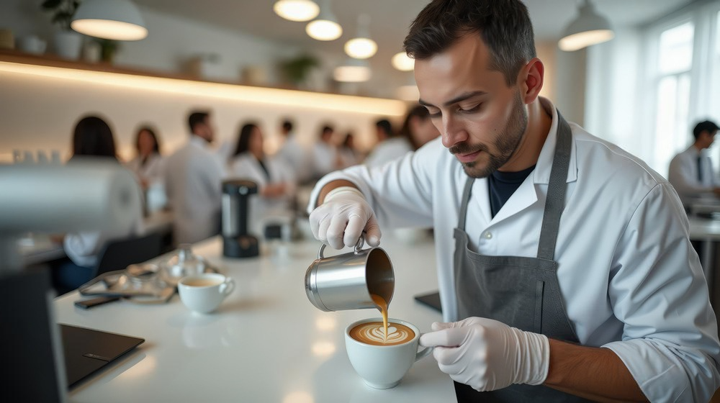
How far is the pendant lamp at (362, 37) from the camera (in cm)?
361.3
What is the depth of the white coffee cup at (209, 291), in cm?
130.4
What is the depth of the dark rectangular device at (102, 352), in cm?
105.7
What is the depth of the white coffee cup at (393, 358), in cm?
90.9
